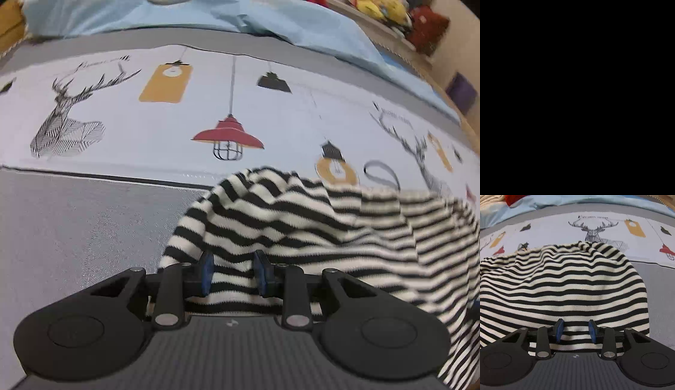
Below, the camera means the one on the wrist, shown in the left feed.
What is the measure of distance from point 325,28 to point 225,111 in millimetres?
480

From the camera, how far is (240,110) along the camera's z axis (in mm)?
277

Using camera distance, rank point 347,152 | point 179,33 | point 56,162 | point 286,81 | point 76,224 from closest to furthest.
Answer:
1. point 76,224
2. point 56,162
3. point 347,152
4. point 286,81
5. point 179,33

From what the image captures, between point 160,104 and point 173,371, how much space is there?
0.29m

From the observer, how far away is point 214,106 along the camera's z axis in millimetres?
274

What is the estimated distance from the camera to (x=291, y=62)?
39.4 cm

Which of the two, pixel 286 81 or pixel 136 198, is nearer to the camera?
pixel 136 198

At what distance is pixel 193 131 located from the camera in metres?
0.24

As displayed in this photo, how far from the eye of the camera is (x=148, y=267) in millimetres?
165

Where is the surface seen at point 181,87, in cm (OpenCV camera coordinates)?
(-7.7, -16.5, 28.6)

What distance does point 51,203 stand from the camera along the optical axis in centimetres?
17.2

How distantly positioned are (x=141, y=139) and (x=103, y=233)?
0.370ft

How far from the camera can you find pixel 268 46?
0.42m

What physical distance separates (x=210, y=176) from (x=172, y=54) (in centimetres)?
29.4

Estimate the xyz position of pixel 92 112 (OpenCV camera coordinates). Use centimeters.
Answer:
(-19.1, -12.0, 23.9)

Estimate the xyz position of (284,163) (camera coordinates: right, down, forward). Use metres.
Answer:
(0.055, -0.043, 0.242)

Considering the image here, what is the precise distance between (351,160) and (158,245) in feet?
0.83

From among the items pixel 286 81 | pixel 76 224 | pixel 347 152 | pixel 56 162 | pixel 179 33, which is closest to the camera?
pixel 76 224

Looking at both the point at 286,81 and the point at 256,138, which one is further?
the point at 286,81

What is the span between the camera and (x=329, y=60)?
1.486ft

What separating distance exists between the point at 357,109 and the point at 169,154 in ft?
1.11

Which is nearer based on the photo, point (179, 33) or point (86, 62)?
point (86, 62)

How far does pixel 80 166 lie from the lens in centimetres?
19.8
